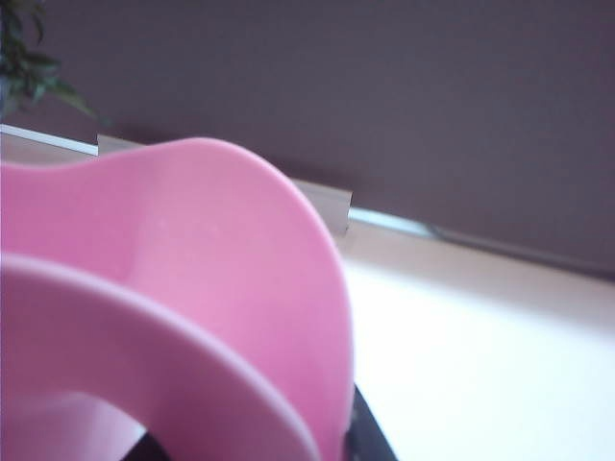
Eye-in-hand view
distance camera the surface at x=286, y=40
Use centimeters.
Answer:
48.6 cm
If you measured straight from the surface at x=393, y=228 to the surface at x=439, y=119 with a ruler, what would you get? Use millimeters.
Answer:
163 mm
